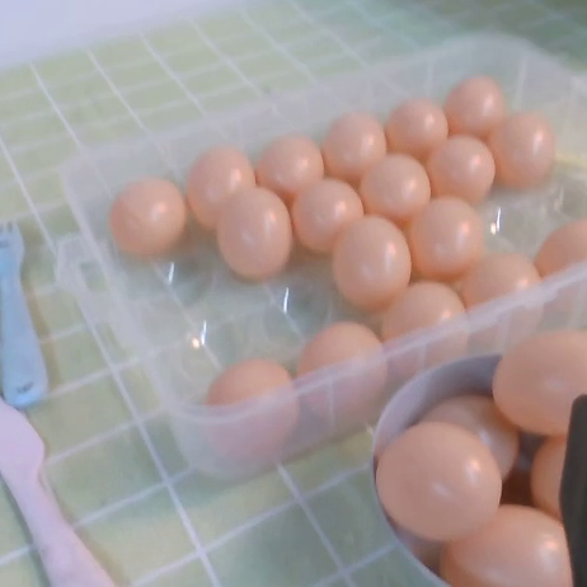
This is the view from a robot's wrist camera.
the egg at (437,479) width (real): 4.4 centimetres
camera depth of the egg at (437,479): 27.5 centimetres
